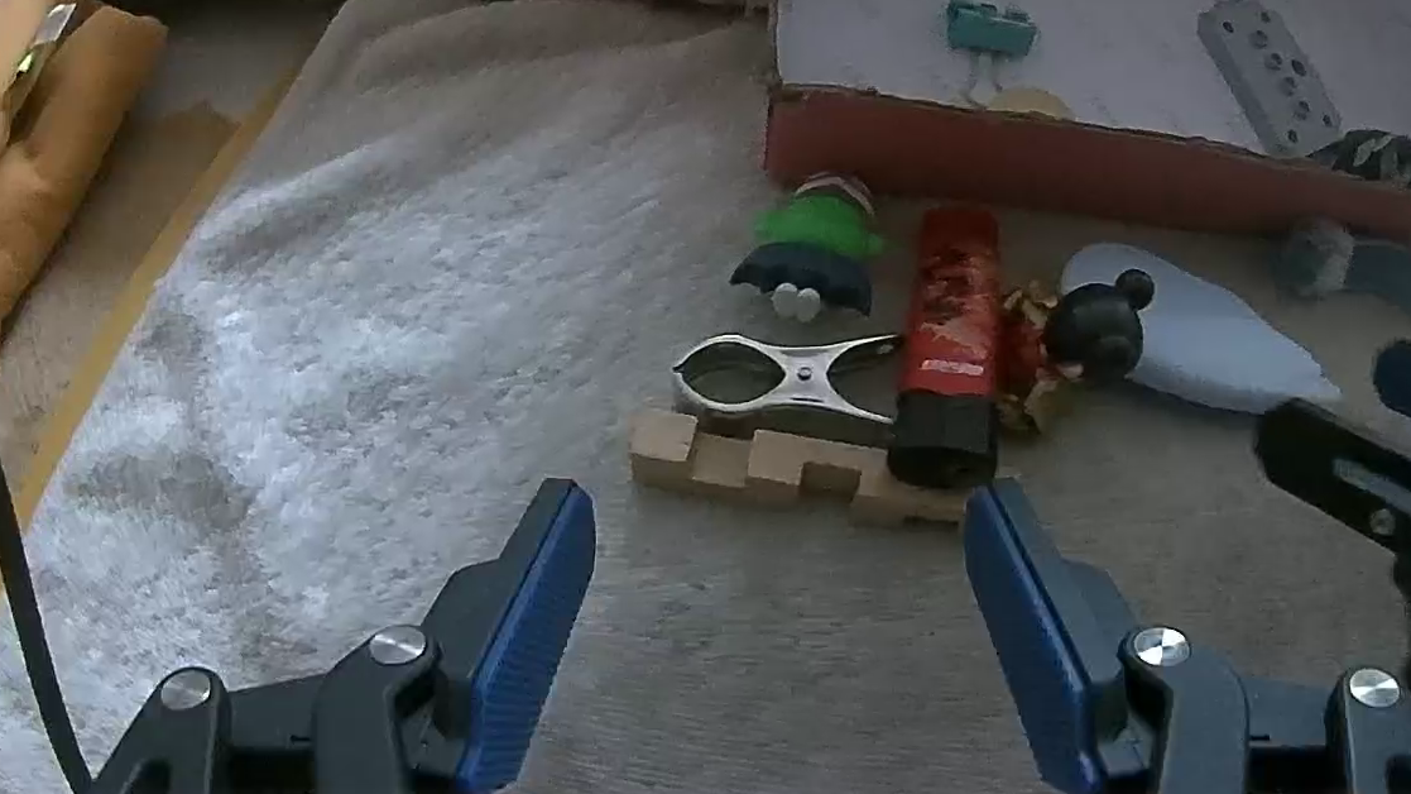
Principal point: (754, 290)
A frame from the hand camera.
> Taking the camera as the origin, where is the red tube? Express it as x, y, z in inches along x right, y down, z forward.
(1.4, 0.5, 6.0)
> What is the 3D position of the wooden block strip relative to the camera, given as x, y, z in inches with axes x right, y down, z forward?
(0.1, 1.3, 5.7)
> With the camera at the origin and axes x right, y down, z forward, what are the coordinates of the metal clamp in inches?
(0.0, 0.7, 6.2)
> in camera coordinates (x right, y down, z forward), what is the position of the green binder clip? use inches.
(2.5, -3.1, 8.5)
